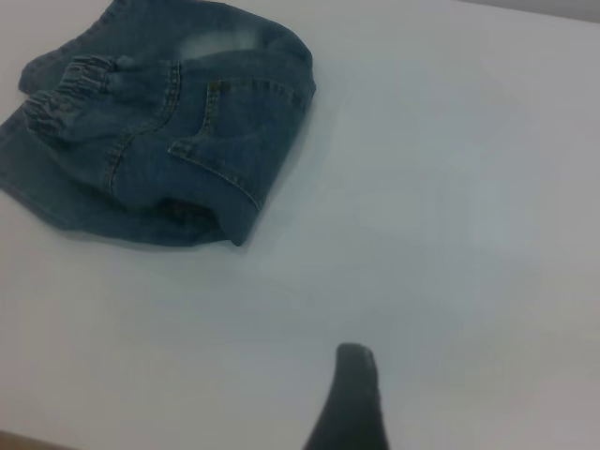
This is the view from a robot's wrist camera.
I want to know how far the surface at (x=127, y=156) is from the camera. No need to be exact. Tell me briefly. About 51 cm from the camera.
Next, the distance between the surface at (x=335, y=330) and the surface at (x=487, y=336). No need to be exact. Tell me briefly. Best guess: 12 cm.
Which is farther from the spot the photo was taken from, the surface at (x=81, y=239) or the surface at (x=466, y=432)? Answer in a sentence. That's the surface at (x=81, y=239).
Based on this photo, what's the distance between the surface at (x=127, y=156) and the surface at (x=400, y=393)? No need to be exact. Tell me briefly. Around 30 cm, point to point.
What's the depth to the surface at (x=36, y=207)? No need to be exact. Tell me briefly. Estimated at 49 cm.
